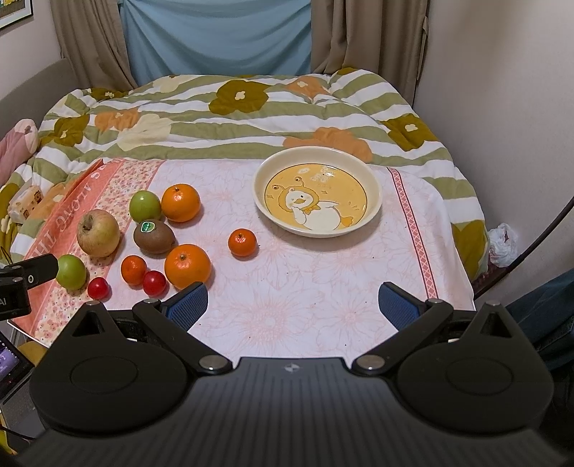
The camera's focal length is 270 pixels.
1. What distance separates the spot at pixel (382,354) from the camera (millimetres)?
60mm.
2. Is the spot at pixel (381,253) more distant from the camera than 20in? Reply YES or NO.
NO.
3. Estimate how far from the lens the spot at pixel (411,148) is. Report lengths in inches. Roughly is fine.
33in.
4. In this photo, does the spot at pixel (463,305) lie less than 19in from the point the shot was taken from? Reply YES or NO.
YES.
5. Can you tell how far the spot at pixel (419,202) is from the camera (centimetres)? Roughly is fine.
42cm.
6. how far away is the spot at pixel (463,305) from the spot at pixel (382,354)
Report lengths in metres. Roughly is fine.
0.28m.
